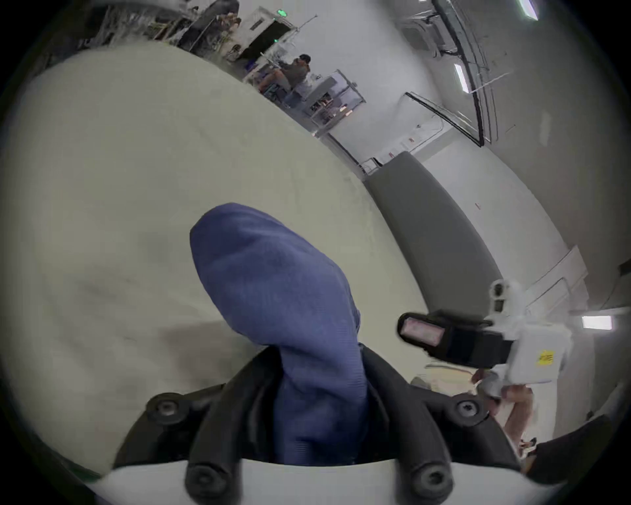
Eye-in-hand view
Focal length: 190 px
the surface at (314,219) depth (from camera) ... 18 in
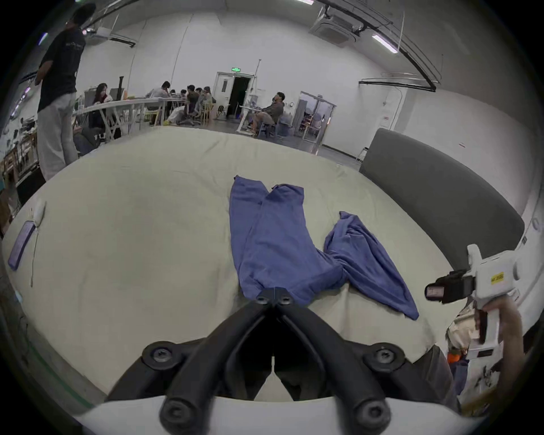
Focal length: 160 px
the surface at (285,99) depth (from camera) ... 216 in
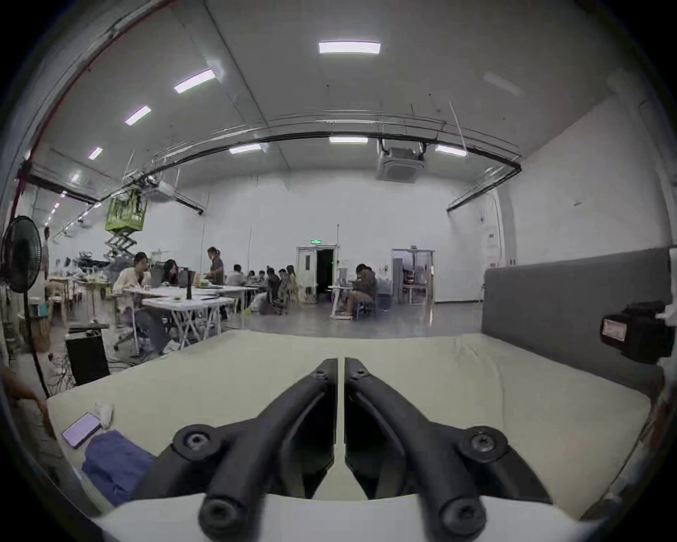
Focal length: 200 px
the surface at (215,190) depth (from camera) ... 293 in
